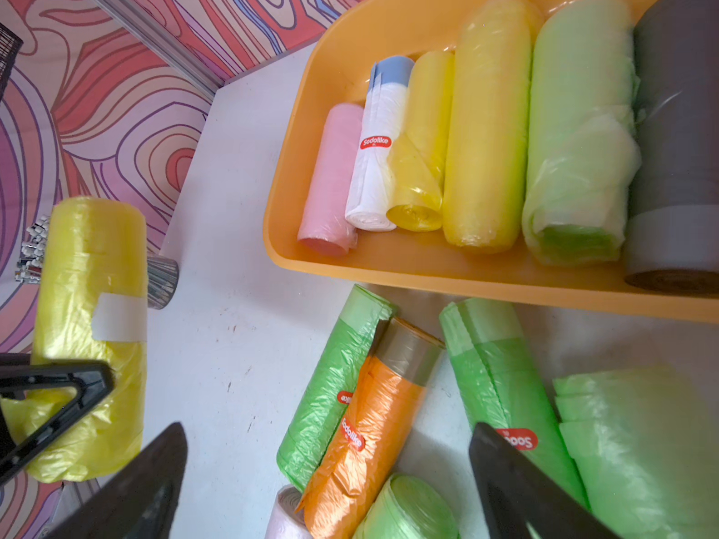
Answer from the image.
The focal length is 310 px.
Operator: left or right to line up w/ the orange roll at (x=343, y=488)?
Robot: Right
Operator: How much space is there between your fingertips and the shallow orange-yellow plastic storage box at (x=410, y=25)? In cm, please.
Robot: 33.2 centimeters
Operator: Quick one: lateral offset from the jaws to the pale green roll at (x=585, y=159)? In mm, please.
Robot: Right by 131 millimeters
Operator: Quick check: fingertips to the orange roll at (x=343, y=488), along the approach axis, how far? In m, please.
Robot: 0.060 meters
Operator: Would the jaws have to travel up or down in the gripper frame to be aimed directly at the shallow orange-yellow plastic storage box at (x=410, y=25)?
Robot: Up
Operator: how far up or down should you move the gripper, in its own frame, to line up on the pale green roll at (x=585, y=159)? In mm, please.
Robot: Up by 64 millimeters
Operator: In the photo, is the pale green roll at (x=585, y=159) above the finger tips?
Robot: Yes
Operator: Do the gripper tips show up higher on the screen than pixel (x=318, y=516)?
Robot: Yes
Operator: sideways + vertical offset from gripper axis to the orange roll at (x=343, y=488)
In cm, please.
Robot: Right by 1.0 centimeters and down by 13.1 centimeters
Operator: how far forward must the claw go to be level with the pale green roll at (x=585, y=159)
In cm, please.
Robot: 10.1 centimeters
